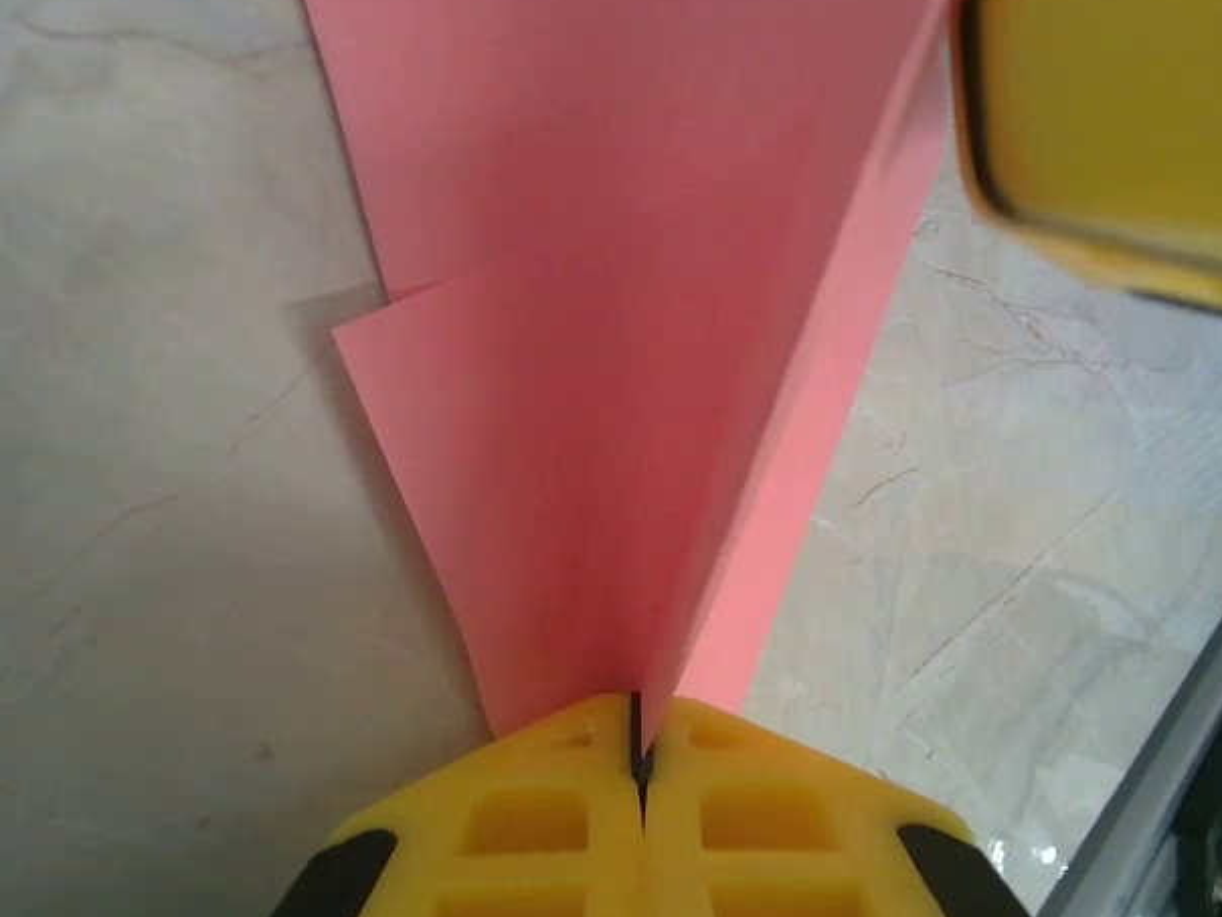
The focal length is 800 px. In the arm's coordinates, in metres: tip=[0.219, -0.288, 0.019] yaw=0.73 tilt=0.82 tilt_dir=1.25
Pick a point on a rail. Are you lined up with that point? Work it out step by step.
Rail: at (1168, 770)
Spot straight below the gripper: (617, 730)
Error right in the image: about 0.244 m
Error up in the image: about -0.092 m
Image right, in the arm's axes = (cos(yaw), sin(yaw)) = (cos(0.73), sin(0.73)) = (0.745, 0.667)
Image up, in the arm's axes = (-sin(yaw), cos(yaw)) = (-0.667, 0.745)
Move = error right * image right + error up * image up = 0.244 * (0.745, 0.667) + (-0.092) * (-0.667, 0.745) = (0.243, 0.094) m
New position = tip + move = (0.219, -0.288) + (0.243, 0.094) = (0.462, -0.194) m
Length of the move = sqrt(0.243^2 + 0.094^2) = 0.261 m
Lined up (within 0.02 m)? 0.261 >= 0.02, so no
